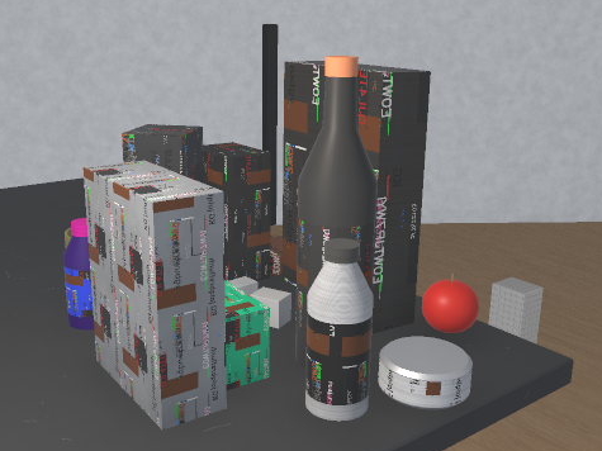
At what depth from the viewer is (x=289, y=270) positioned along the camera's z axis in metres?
0.916

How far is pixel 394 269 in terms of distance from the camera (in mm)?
775

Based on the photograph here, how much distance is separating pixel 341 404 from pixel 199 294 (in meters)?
0.156

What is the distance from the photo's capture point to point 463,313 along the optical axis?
2.492ft

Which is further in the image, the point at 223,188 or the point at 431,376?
the point at 223,188

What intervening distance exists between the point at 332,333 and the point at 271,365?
138mm

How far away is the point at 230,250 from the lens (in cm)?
89.2

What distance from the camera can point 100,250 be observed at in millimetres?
647

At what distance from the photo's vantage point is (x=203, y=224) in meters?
0.567

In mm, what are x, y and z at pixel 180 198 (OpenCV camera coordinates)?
(-94, -21, 549)

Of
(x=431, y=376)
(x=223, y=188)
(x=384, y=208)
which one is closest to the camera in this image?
(x=431, y=376)

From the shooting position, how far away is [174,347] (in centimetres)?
57.8

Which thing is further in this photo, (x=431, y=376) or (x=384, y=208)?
(x=384, y=208)

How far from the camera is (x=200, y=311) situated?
58.5 cm

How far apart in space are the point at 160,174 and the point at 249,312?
0.150 m

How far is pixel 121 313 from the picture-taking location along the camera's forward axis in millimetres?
629

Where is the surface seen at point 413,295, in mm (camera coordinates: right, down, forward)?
(127, 79, 801)

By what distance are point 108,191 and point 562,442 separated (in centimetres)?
186.4

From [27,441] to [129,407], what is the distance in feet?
0.297

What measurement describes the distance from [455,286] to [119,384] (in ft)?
1.197

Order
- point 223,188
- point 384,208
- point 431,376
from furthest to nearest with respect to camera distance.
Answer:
point 223,188 > point 384,208 > point 431,376

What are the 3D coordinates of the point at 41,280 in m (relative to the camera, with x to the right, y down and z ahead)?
(-0.341, 0.072, 0.917)
